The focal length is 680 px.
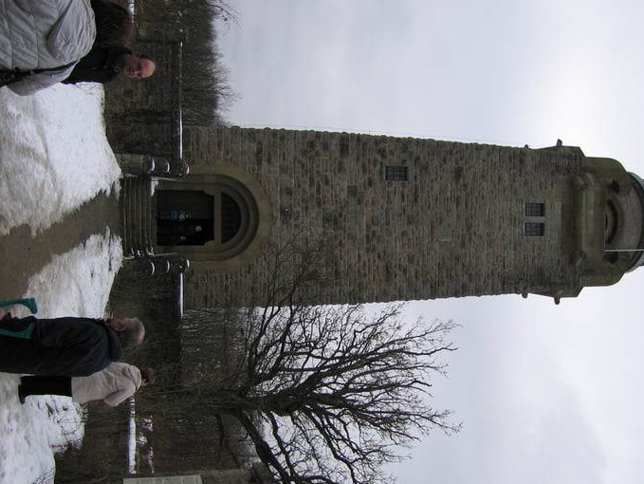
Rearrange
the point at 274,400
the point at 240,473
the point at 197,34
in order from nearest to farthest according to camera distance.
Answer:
the point at 240,473 → the point at 274,400 → the point at 197,34

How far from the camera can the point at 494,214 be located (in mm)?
12775

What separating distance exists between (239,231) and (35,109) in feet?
16.5

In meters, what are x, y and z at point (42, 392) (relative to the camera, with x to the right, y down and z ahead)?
(-2.64, 1.42, 6.57)

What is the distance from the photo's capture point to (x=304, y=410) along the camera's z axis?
1027cm

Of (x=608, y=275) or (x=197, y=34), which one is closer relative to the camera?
(x=608, y=275)

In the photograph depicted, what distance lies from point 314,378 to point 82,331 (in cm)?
583

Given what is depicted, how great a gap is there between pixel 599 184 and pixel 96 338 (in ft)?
35.8

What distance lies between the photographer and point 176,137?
39.5 ft

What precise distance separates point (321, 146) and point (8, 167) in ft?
20.5

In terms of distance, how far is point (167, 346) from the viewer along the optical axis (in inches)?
490

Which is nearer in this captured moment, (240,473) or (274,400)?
(240,473)

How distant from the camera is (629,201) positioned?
13498 mm

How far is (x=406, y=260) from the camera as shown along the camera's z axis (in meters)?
12.5

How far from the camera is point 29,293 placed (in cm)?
743

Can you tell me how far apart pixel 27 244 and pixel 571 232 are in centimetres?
983

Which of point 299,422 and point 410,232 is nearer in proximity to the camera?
point 299,422

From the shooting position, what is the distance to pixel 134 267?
38.3 ft

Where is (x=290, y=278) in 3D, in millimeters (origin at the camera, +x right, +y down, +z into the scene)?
(-553, 658, 12219)

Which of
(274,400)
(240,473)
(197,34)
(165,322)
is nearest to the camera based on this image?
(240,473)

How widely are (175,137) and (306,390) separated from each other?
16.4 ft

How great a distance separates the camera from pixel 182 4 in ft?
57.6

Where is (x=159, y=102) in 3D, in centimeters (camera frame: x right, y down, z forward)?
(-285, -247, 1230)
